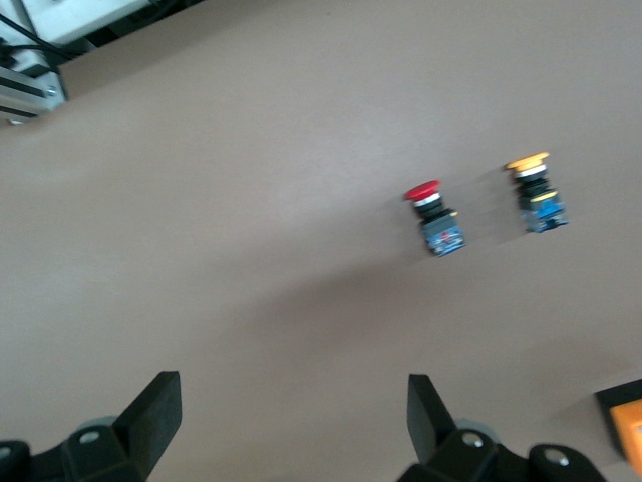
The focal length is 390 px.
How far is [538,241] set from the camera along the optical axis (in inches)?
17.19

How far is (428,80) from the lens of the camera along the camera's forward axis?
422mm

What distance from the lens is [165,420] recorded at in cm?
13.5

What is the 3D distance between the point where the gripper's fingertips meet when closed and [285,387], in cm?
34.4

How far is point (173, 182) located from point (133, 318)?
180 millimetres

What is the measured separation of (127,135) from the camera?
1.498 feet

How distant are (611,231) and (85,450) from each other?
0.509 meters

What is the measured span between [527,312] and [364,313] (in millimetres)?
188

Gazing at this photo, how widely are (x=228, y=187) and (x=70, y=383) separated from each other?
33.7 cm

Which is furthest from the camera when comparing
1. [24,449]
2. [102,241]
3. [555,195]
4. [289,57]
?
[102,241]

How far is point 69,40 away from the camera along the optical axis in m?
0.413

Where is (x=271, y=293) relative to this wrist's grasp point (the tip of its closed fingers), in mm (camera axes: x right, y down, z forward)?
(-52, 2, 305)

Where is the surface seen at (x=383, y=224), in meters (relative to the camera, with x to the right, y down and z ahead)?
(0.069, -0.021, 0.447)

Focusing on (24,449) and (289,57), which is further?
(289,57)

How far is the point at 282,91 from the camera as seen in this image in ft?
1.431

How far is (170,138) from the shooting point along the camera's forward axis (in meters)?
0.453

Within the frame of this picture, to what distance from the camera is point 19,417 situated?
51.8 centimetres

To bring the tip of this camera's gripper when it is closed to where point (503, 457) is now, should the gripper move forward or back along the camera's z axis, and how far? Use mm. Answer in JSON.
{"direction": "back", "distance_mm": 61}

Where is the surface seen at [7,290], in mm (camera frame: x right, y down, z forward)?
(-407, 62, 495)

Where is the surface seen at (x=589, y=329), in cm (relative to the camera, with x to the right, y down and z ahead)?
(30.8, 10.1, 44.5)

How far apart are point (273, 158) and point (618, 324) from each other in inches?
17.34

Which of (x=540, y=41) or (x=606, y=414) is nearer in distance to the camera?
(x=540, y=41)

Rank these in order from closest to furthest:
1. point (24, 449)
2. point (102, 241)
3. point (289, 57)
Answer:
point (24, 449) → point (289, 57) → point (102, 241)

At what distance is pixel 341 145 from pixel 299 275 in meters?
0.159

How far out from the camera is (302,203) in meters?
0.451

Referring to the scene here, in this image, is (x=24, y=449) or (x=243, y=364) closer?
(x=24, y=449)

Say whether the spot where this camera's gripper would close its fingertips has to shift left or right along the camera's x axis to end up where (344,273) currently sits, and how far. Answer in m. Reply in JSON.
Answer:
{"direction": "right", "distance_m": 0.036}
